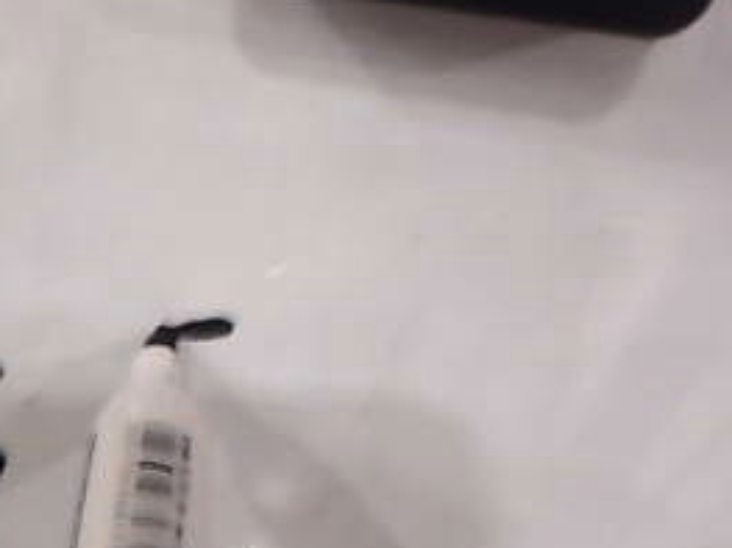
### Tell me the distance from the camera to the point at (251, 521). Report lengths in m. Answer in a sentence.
The depth of the point at (251, 521) is 0.180 meters.

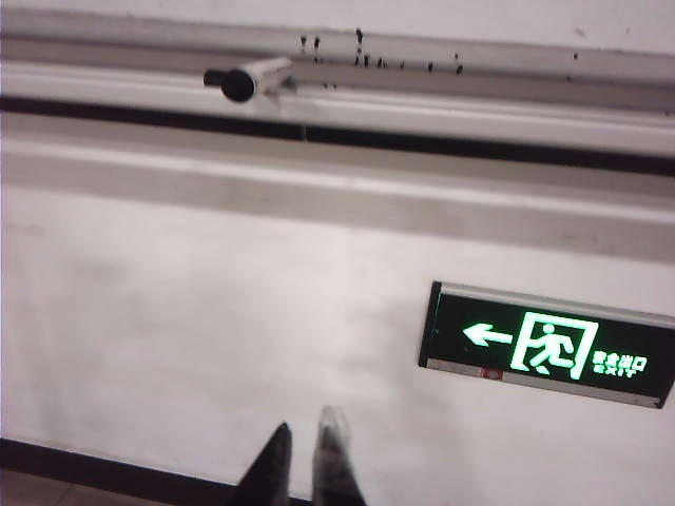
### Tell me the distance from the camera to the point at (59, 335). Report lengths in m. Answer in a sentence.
The depth of the point at (59, 335) is 0.522 meters.

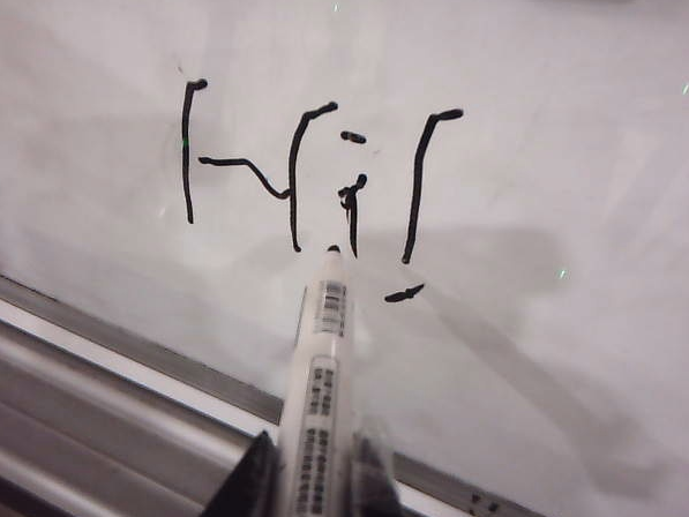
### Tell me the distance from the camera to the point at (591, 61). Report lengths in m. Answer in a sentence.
The depth of the point at (591, 61) is 0.147 meters.

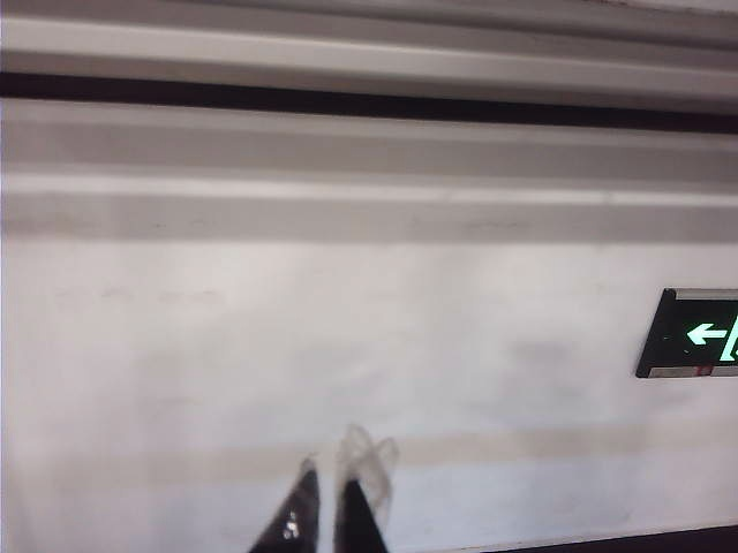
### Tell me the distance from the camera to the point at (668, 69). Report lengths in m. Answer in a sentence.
The depth of the point at (668, 69) is 0.324 meters.

